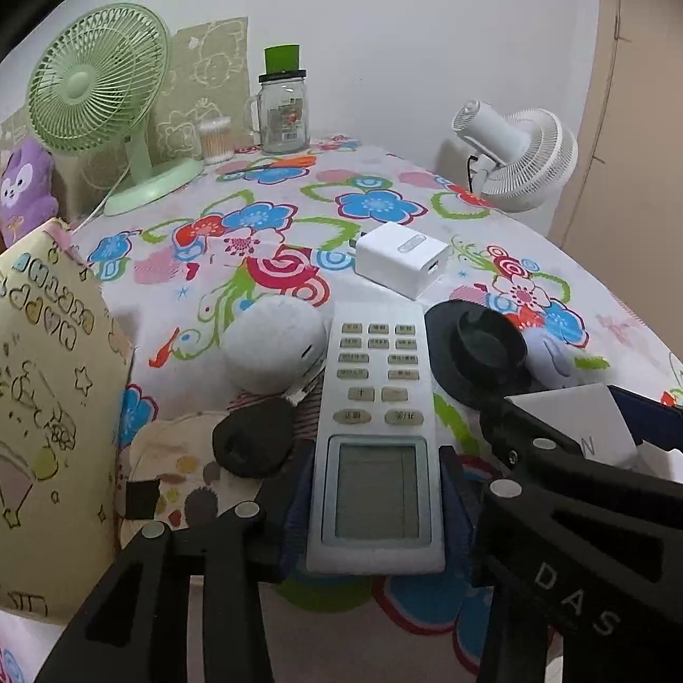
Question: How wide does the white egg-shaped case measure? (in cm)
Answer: A grasp on the white egg-shaped case requires a jaw opening of about 5.3 centimeters.

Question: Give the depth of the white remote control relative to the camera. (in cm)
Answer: The distance between the lens and the white remote control is 13.1 centimeters.

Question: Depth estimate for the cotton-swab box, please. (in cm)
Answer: The image puts the cotton-swab box at a depth of 37.4 centimeters.

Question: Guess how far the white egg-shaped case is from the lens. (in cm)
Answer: From the lens, the white egg-shaped case is about 13.8 centimeters away.

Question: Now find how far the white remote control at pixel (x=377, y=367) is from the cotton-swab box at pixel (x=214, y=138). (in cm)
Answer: The straight-line distance between the cotton-swab box and the white remote control is 50.9 centimeters.

